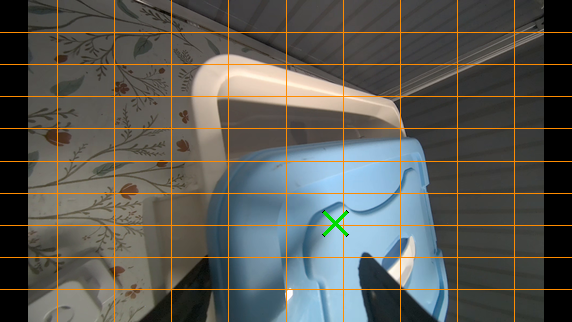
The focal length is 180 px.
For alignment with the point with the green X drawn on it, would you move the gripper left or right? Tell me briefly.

Pretty sure it's right.

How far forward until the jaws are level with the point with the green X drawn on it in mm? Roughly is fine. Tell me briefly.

About 29 mm, forward only.

